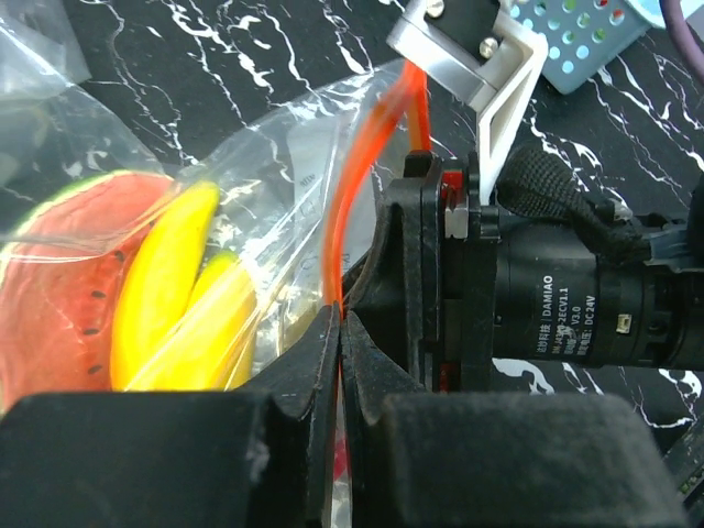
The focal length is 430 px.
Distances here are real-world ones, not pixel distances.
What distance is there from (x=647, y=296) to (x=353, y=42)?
10.29 inches

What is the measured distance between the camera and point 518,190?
14.8 cm

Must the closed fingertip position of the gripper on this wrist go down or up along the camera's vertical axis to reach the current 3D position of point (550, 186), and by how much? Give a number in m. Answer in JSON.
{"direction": "up", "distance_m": 0.046}

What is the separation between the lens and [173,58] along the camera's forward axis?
0.274m

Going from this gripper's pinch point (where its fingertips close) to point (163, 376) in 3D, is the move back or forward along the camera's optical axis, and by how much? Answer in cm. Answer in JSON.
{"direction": "forward", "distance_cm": 4.0}

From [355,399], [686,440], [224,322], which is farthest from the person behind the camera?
[686,440]

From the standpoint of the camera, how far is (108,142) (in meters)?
0.249

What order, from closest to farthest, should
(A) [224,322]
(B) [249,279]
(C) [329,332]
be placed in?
(C) [329,332] < (A) [224,322] < (B) [249,279]

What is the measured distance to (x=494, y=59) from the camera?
13.2 cm

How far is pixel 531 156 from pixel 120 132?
8.94 inches

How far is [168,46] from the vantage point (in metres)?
0.276

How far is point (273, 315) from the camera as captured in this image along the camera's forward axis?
23.8cm

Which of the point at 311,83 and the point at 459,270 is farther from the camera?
the point at 311,83

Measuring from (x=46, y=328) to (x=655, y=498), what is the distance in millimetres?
229

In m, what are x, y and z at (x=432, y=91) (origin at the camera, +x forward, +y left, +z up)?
(0.316, -0.065, 0.129)

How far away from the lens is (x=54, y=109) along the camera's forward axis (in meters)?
0.246

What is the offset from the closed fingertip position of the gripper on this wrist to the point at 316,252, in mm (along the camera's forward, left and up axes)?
(99, 14, 27)

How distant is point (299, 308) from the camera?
0.243 meters

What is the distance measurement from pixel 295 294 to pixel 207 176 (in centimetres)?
8.8

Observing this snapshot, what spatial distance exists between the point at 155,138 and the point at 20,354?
138mm

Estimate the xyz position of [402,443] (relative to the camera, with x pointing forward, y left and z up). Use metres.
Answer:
(0.032, -0.004, -0.013)

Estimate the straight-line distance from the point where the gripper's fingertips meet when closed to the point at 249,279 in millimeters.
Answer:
97

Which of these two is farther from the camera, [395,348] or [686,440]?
[686,440]

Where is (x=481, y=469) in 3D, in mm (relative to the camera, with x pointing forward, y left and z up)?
(30, -10, -14)

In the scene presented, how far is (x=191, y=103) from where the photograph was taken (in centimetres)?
26.9
